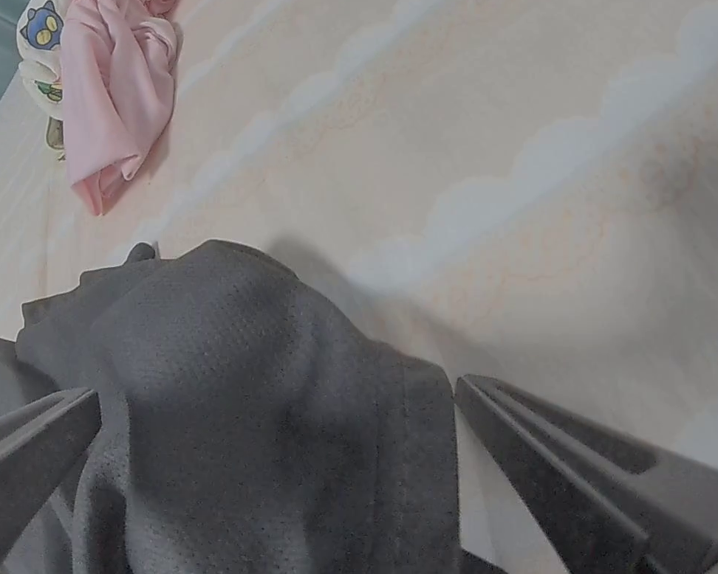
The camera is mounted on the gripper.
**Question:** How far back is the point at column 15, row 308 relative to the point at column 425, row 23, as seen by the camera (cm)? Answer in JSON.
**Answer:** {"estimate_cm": 15.1}

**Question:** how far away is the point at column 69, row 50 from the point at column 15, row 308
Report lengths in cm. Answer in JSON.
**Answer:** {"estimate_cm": 24.6}

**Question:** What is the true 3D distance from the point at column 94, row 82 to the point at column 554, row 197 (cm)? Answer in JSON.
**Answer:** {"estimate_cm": 22.4}

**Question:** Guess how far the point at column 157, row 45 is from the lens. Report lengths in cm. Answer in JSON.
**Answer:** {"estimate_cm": 18.8}

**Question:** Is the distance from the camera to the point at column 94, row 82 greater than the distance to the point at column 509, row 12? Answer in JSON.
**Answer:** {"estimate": true}

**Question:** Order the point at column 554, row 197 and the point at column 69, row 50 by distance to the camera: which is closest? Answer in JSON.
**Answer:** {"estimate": "point at column 554, row 197"}

